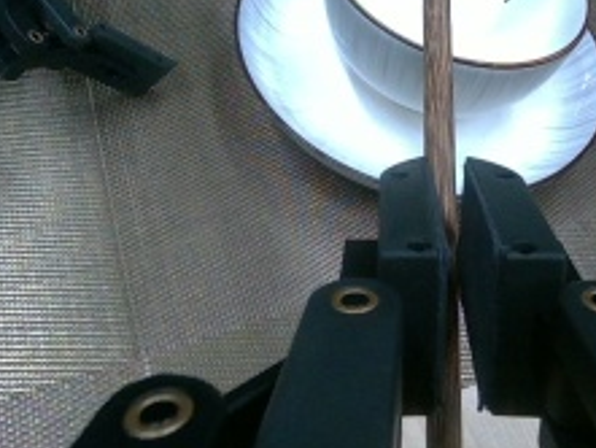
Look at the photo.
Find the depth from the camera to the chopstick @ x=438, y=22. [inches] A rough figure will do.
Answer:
5
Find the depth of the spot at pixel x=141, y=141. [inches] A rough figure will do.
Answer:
11
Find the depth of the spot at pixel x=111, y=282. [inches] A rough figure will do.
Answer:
9
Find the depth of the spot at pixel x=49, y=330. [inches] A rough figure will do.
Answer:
9
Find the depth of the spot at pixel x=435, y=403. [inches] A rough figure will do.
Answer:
3
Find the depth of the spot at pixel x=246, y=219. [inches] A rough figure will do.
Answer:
10
